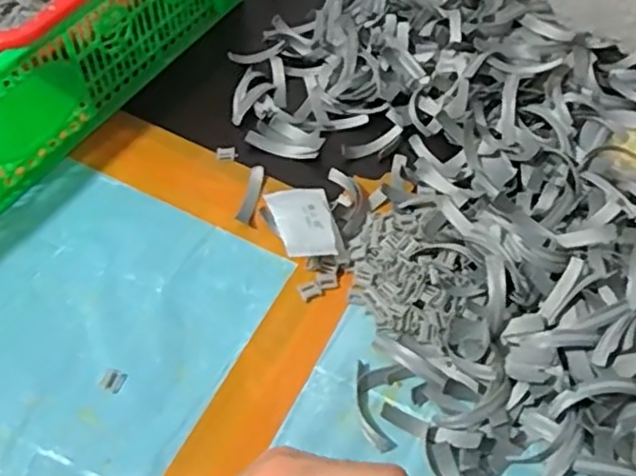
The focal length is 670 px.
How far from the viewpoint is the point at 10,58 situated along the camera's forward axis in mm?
420

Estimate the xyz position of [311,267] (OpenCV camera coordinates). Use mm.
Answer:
(-4, 19, 431)

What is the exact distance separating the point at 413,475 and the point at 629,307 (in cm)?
15.6

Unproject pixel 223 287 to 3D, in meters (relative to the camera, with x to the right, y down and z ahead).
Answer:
(-0.060, 0.032, 0.426)

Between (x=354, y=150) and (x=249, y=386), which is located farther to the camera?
(x=354, y=150)

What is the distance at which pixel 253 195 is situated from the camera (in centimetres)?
46.8

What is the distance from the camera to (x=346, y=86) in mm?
530

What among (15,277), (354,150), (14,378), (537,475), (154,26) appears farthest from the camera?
(154,26)

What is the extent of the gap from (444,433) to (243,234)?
182mm

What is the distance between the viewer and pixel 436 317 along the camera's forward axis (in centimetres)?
40.2

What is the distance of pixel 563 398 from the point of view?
35.6cm

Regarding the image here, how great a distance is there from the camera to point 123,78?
0.535 metres

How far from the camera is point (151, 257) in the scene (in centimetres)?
44.1

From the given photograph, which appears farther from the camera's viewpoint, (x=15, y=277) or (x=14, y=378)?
(x=15, y=277)

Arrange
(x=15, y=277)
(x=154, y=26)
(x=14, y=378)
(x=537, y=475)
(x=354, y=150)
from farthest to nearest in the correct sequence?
(x=154, y=26) → (x=354, y=150) → (x=15, y=277) → (x=14, y=378) → (x=537, y=475)

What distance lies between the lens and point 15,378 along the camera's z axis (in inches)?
15.38

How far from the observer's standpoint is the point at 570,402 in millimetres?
353

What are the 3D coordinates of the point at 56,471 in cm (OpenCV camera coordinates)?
(-13.9, 12.5, 35.9)

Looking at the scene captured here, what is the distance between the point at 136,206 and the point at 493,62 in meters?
0.281

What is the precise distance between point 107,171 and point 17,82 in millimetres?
83

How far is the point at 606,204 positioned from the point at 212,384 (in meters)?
0.270

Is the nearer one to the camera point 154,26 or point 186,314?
point 186,314

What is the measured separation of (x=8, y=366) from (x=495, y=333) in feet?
0.937
